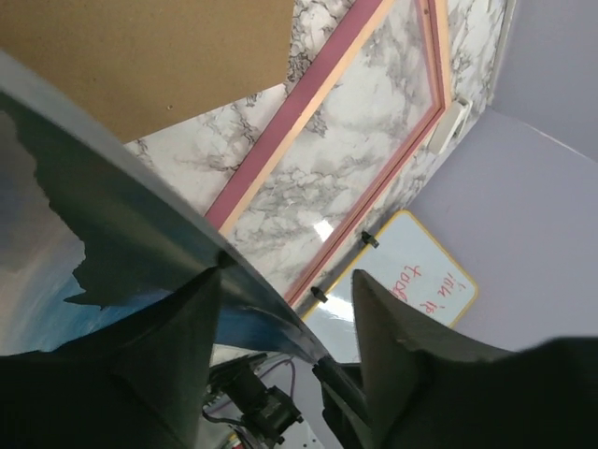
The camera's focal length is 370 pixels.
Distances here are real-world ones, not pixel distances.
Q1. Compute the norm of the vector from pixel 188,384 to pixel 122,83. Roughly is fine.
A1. Roughly 16 centimetres.

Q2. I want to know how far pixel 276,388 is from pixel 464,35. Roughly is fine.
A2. It's about 64 centimetres.

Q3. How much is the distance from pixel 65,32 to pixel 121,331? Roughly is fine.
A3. About 15 centimetres apart.

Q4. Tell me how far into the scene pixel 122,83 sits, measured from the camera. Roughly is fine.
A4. The depth is 19 centimetres.

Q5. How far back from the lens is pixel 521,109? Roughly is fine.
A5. 81 centimetres, roughly.

